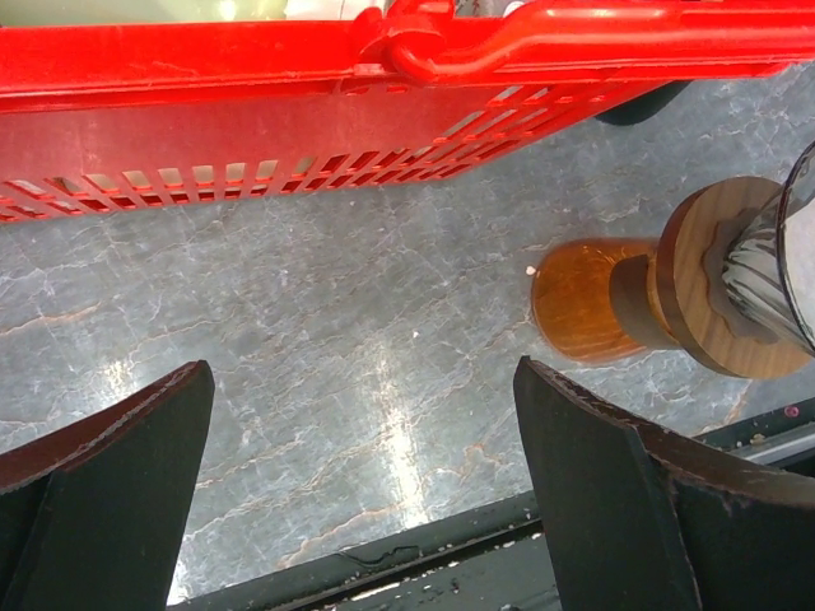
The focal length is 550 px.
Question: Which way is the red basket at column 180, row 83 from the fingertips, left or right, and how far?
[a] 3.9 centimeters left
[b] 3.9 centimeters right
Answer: a

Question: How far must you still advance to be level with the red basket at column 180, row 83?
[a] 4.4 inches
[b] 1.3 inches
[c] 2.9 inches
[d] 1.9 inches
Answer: b

